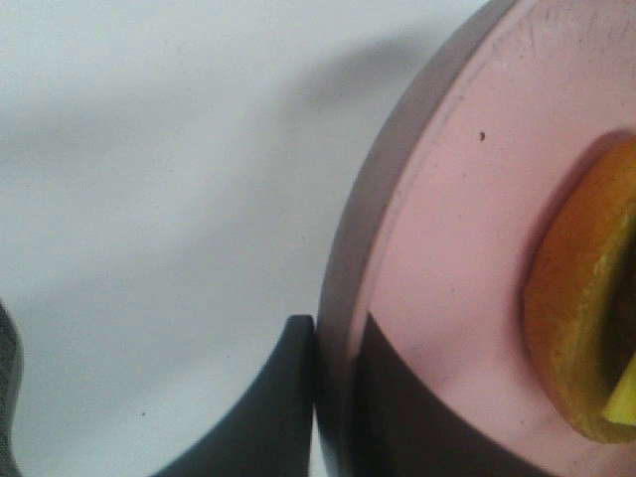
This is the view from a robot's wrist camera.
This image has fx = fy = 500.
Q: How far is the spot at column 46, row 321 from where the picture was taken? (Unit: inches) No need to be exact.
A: roughly 8 in
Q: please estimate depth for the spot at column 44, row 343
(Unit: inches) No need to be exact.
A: roughly 8 in
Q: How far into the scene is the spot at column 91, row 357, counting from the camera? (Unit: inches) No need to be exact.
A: roughly 8 in
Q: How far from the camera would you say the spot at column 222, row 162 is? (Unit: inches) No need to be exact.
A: roughly 8 in
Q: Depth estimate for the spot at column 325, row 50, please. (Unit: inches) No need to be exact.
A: roughly 8 in
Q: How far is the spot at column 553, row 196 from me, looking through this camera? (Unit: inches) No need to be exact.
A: roughly 6 in
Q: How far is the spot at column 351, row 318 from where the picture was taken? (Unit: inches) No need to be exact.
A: roughly 4 in
